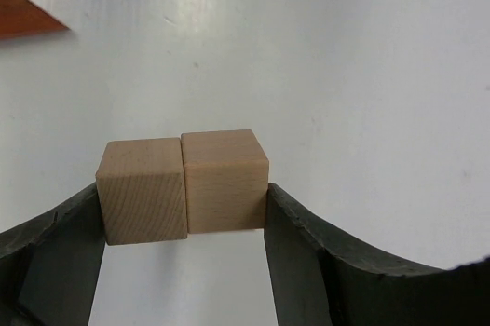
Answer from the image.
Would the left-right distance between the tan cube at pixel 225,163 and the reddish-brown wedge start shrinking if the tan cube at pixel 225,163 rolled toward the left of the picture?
Yes.
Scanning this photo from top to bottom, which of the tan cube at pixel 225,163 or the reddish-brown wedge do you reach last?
The tan cube.
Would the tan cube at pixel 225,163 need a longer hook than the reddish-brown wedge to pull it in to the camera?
No.
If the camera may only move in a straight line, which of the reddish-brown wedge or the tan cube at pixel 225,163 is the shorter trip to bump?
The tan cube.
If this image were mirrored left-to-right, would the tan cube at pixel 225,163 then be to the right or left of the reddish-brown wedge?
Left.
